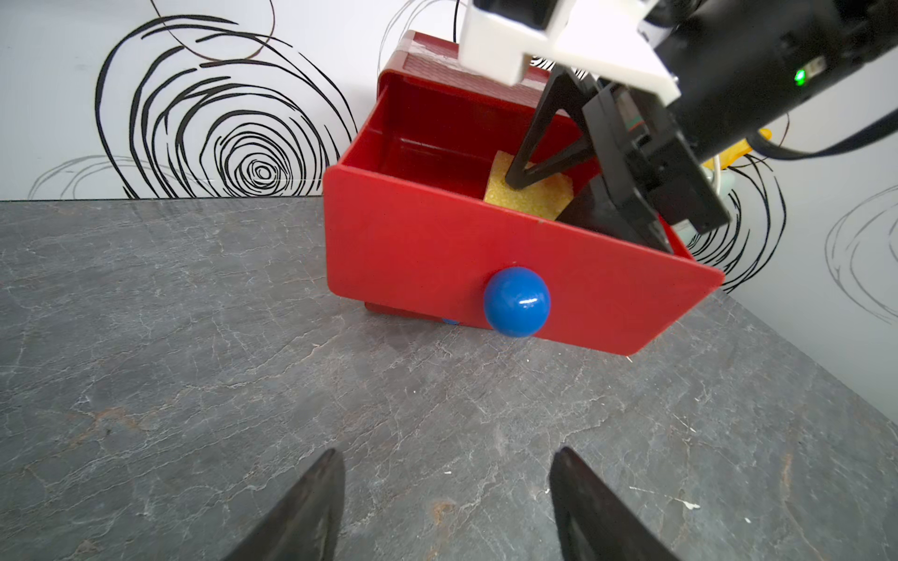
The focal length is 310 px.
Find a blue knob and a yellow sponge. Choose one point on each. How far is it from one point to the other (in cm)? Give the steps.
Blue knob: pixel (516, 297), depth ≈ 14.0 cm
Yellow sponge: pixel (544, 197), depth ≈ 25.0 cm
Gap in the image plane ≈ 8.4 cm
Depth gap = 25.0 − 14.0 = 11.0 cm
Total distance = √(gap in the image plane² + depth gap²) = √(8.4² + 11.0²) = 13.8 cm
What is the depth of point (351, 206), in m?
0.135
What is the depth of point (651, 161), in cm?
13.0
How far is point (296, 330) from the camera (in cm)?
31.8
